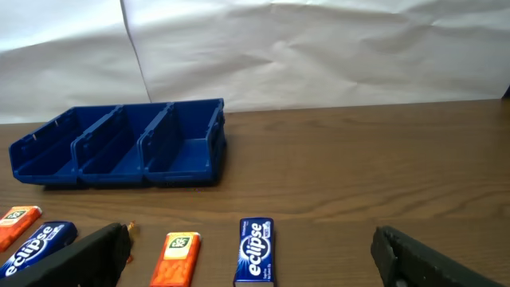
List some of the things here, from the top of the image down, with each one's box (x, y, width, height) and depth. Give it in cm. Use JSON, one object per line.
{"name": "blue plastic bin", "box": [10, 99, 216, 86], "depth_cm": 50.7}
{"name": "blue eclipse gum pack", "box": [233, 218, 43, 69], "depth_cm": 25.4}
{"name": "blue eclipse gum pack", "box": [0, 221, 77, 58], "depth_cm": 29.4}
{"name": "orange tic tac box", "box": [150, 232, 51, 55], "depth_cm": 26.1}

